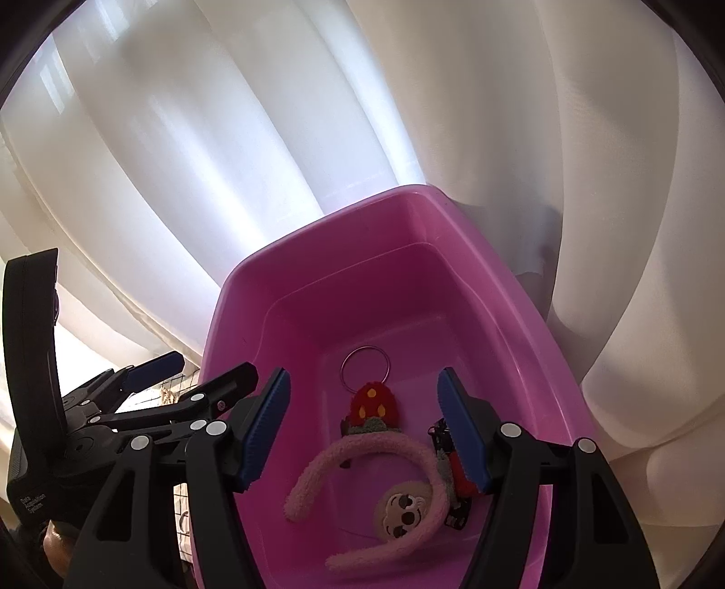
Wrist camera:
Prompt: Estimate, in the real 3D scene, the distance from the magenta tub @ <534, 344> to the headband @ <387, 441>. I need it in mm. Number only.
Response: 199

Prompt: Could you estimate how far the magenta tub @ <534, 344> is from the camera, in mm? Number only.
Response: 129

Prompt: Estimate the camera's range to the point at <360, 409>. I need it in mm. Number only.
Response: 306

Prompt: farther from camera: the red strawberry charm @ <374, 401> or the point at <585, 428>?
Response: red strawberry charm @ <374, 401>

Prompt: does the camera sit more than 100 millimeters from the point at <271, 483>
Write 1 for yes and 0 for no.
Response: 1

